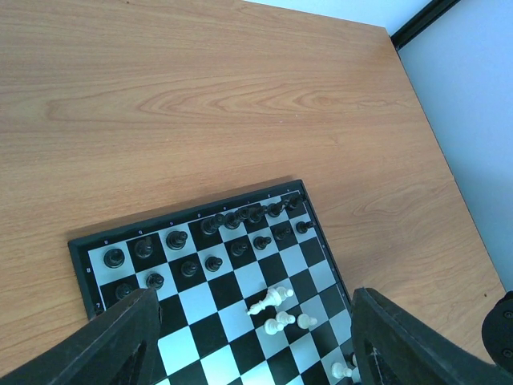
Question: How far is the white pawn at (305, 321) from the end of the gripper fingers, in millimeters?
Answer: 287 mm

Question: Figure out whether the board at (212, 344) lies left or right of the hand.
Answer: left

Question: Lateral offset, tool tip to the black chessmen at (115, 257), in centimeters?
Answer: left by 12.8 cm

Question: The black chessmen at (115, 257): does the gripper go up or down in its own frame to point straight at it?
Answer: down

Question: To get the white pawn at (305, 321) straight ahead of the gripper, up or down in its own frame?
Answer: down

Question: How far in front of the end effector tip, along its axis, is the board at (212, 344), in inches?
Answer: 5.5 in

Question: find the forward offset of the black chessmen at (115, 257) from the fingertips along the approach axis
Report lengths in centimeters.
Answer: 16.2 cm

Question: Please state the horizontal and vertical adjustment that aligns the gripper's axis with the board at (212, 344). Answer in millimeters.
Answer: left by 41 mm, down by 188 mm

